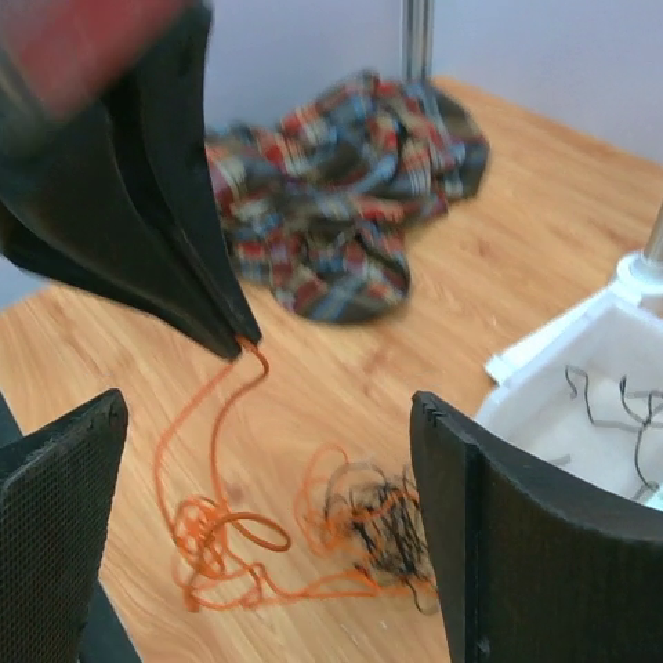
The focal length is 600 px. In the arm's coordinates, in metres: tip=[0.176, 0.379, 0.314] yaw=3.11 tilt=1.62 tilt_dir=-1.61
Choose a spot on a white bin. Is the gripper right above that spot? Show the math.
White bin: pixel (622, 344)
Spot straight below the gripper: below the image
Gap right in the image ≈ 0.229 m
Gap up in the image ≈ 0.212 m
Image right, in the arm's axes = (cos(yaw), sin(yaw)) = (cos(3.11), sin(3.11)) = (-1.000, 0.032)
Image up, in the arm's axes = (-sin(yaw), cos(yaw)) = (-0.032, -1.000)
Move = gap right × image right + gap up × image up = 0.229 × (-1.000, 0.032) + 0.212 × (-0.032, -1.000) = (-0.236, -0.205) m
Target = tip + move = (0.176, 0.379) + (-0.236, -0.205) = (-0.060, 0.174) m
Length of the move = √((-0.236)² + (-0.205)²) = 0.313 m
Lined up (within 0.02 m)? 0.313 ≥ 0.02, so no
